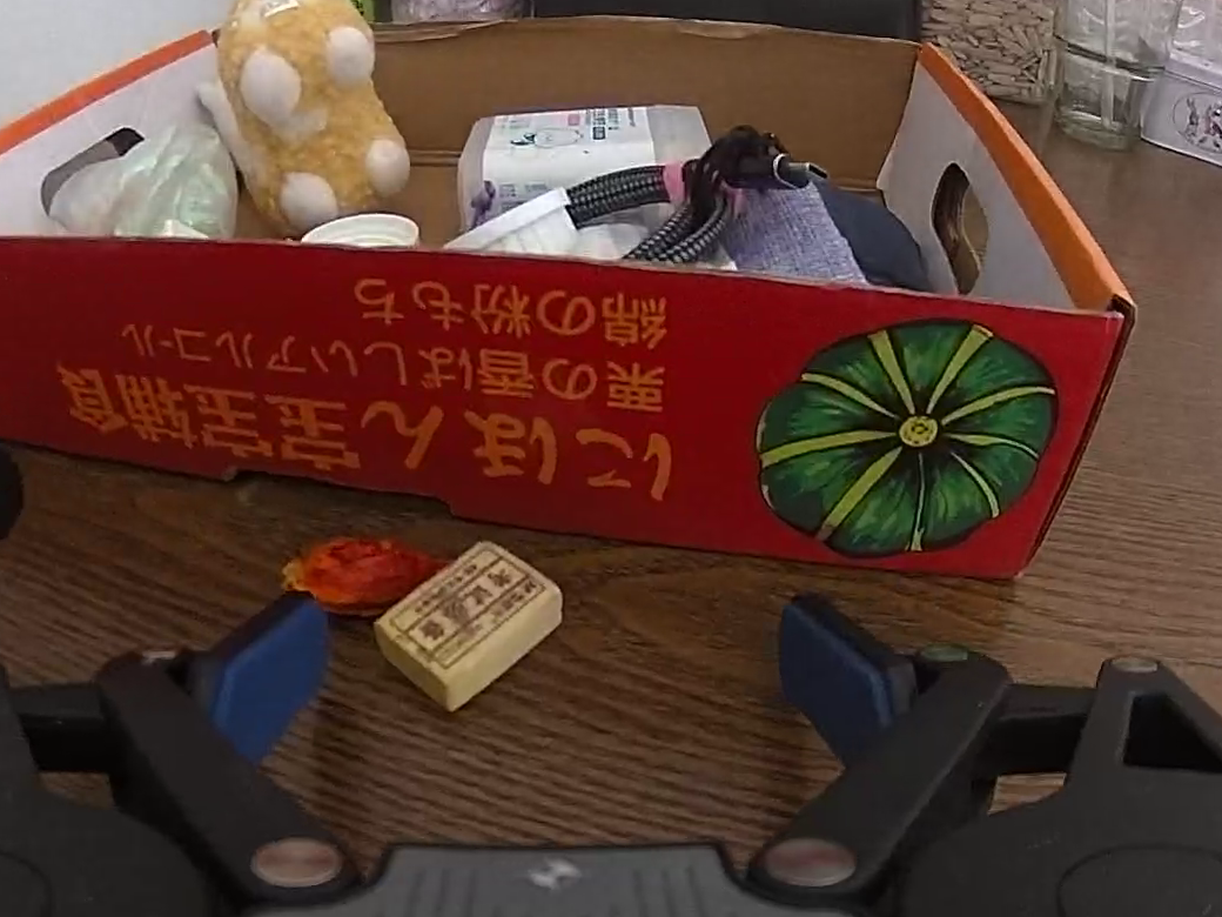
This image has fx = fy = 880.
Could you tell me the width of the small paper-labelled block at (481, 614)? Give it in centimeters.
2.4cm.
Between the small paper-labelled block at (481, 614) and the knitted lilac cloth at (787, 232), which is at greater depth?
The knitted lilac cloth.
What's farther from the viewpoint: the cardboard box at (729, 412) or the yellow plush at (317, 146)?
The yellow plush.
